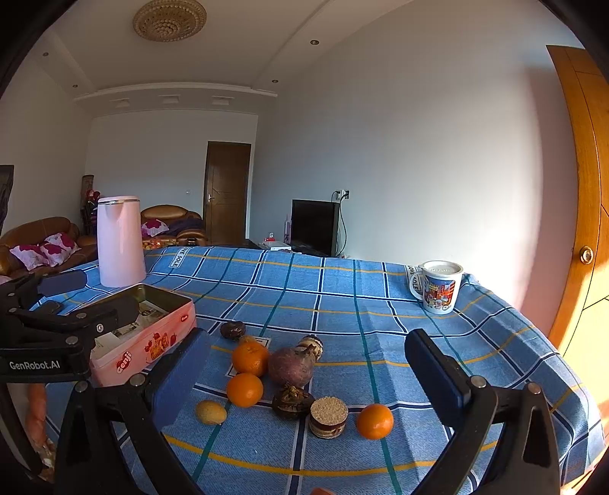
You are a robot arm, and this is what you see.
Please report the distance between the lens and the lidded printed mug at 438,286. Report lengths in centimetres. 42.1 cm
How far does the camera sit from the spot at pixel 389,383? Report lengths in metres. 0.238 m
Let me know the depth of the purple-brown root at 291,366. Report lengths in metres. 0.222 m
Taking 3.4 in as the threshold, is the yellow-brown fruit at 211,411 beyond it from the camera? yes
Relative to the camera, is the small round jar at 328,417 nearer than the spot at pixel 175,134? yes
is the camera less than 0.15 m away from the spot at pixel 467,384 yes
